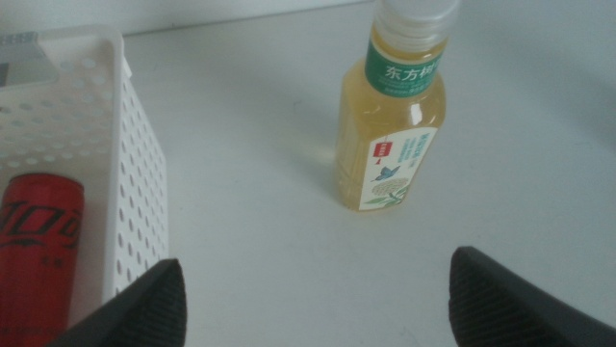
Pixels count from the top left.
If this shot were printed on clear film and looked at from the back, would the red can located at column 41, row 211 appear on the left or right of the bottle located at column 392, row 99?
Answer:
right
If this photo were turned upside down, would the red can located at column 41, row 211 show up to the right or left of the bottle located at column 392, row 99?
Answer:
right
